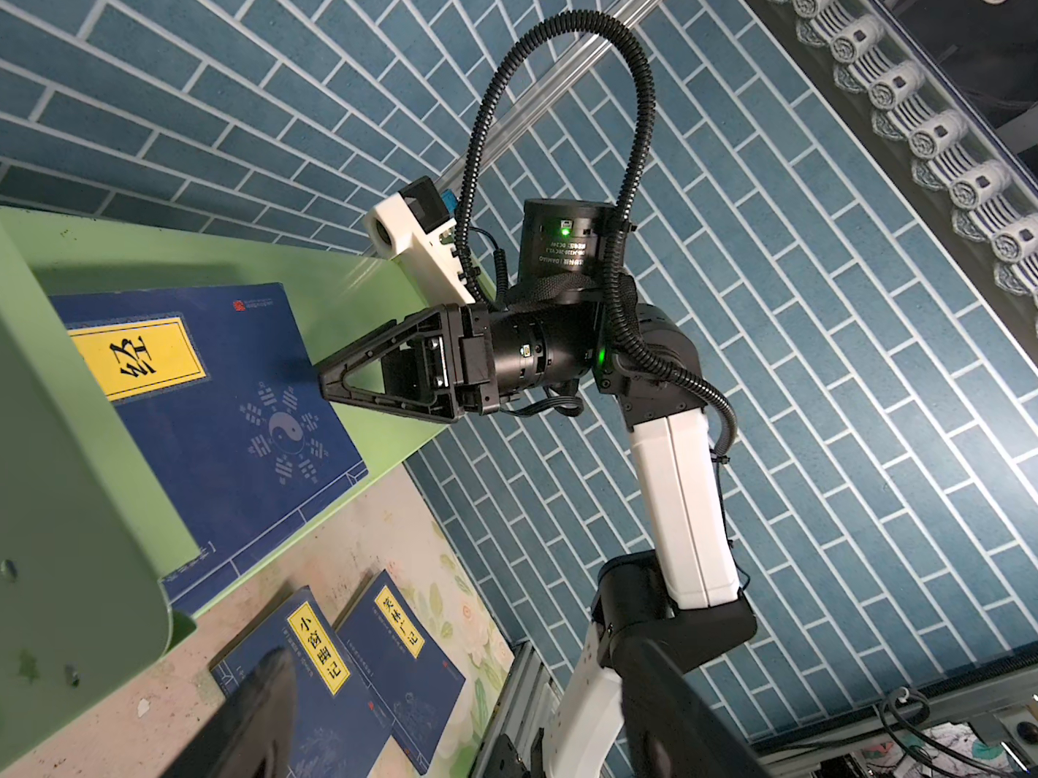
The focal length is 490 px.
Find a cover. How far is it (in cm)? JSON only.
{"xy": [341, 718], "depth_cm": 53.0}
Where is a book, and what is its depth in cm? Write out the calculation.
Position in the image: (200, 366)
Opposite edges: (172, 289), (273, 549)
Apparent span = √((273 − 172)² + (549 − 289)²) = 279 px
Physical span ≈ 13.2 cm
Depth = focal length × physical span ÷ apparent span = 490 × 13.2 ÷ 279 = 23.2 cm
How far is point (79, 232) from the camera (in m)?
0.255
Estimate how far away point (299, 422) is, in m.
0.288
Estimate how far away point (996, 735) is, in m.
0.651
